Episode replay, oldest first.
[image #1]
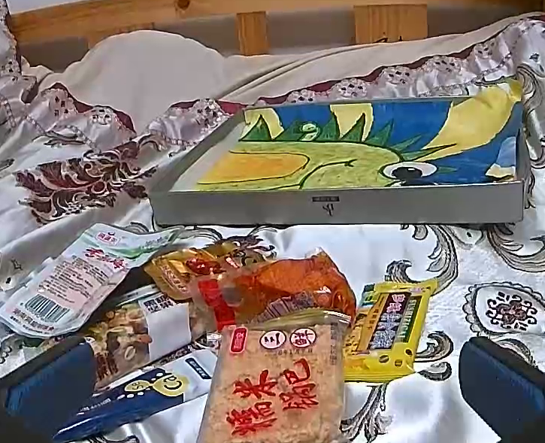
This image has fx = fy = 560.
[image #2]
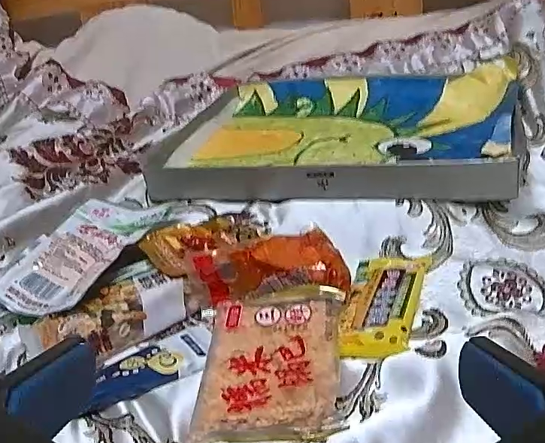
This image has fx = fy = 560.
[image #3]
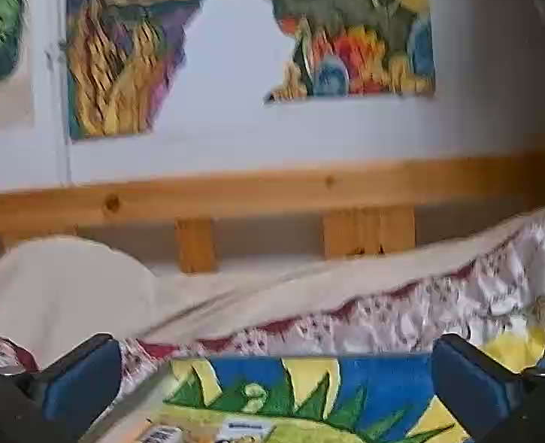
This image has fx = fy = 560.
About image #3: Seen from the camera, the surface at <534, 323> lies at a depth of 46 cm.
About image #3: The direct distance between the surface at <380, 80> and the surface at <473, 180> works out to 19 cm.
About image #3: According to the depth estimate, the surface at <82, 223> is 73 cm from the camera.
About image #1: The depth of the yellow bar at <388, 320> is 37 cm.
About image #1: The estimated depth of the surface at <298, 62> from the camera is 80 cm.
